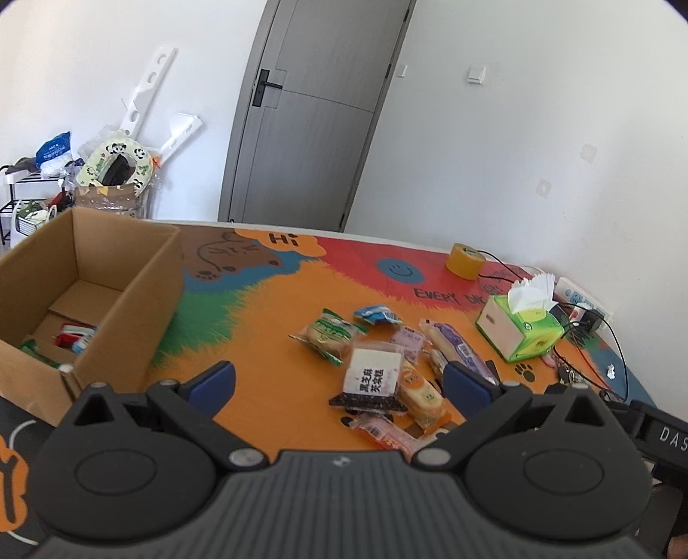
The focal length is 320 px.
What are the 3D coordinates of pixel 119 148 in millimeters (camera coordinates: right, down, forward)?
(-1050, -665, 1153)

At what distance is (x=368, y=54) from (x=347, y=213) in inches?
43.11

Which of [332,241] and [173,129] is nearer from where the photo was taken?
[332,241]

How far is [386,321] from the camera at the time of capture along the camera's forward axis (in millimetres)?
390

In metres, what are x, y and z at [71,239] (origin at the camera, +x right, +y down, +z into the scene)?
(-0.309, -0.057, 0.269)

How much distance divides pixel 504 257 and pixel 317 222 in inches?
54.84

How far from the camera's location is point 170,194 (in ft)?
5.507

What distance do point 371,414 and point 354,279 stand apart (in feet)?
0.873

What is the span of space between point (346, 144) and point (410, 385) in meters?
1.871

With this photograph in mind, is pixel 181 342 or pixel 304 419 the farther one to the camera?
pixel 181 342

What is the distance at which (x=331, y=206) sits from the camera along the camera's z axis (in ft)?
6.888

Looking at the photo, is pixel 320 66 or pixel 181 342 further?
pixel 320 66

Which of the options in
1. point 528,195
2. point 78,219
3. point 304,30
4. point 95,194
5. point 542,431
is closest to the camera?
point 542,431

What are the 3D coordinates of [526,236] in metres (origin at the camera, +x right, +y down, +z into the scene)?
(0.599, -0.167, 0.896)

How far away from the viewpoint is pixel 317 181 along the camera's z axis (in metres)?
1.966

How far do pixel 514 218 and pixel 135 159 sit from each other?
64.76 inches

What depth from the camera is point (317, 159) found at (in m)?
1.876

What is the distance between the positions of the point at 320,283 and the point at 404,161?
52.00 inches

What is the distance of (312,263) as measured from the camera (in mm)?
511

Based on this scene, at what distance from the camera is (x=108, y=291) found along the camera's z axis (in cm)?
30.2

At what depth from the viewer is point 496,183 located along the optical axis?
3.320 feet

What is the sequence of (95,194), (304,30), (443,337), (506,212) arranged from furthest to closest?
(304,30), (95,194), (506,212), (443,337)

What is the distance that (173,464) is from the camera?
2.06 inches
